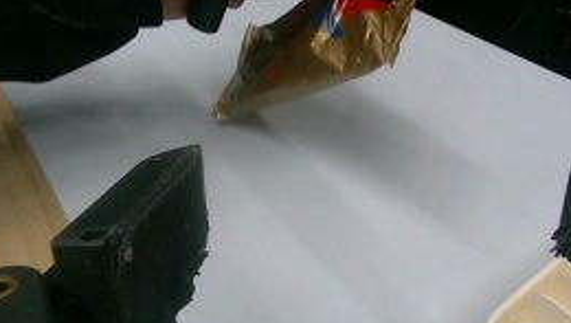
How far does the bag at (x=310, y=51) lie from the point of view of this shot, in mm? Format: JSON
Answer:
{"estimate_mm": 331}
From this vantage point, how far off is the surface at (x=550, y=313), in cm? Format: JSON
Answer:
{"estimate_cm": 20.3}
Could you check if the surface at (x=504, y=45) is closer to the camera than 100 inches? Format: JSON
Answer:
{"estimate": true}
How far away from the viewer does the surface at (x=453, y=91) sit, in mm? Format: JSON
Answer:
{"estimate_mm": 477}
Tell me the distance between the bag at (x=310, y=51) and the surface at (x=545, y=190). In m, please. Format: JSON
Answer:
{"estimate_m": 0.211}
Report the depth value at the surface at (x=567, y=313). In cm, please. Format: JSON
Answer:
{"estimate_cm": 19.6}
